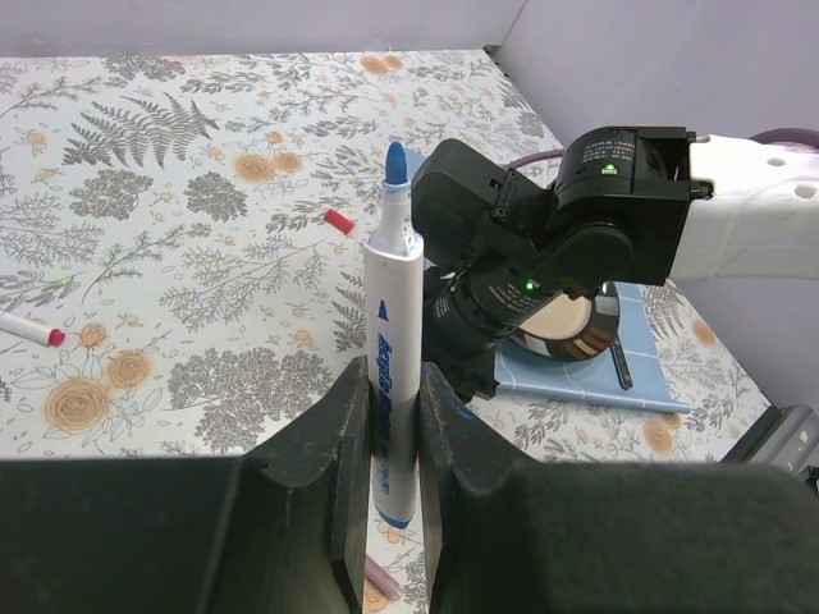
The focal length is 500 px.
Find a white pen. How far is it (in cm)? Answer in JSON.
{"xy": [393, 250], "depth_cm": 9.9}
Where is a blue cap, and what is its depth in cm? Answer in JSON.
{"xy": [397, 159], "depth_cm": 9.4}
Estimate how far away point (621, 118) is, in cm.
76.3
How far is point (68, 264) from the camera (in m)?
0.404
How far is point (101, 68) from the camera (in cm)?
52.0
